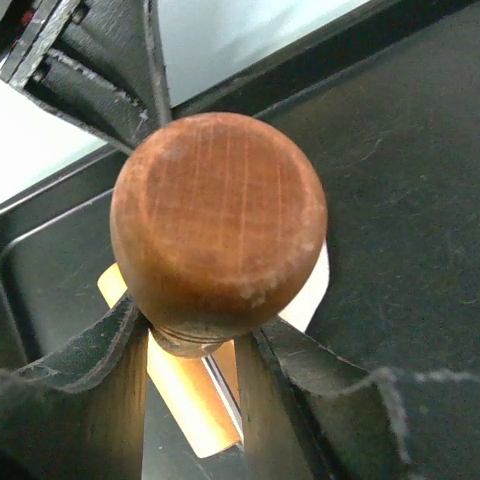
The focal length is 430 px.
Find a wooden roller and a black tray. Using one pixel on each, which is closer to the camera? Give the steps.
Wooden roller: at (219, 209), depth ~ 6.7 cm
Black tray: at (440, 102), depth ~ 19.4 cm
Depths: 6.7 < 19.4
Closer to the camera: wooden roller
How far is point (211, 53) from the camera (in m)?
0.229
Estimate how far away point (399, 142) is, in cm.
20.0
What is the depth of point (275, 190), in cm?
6.9
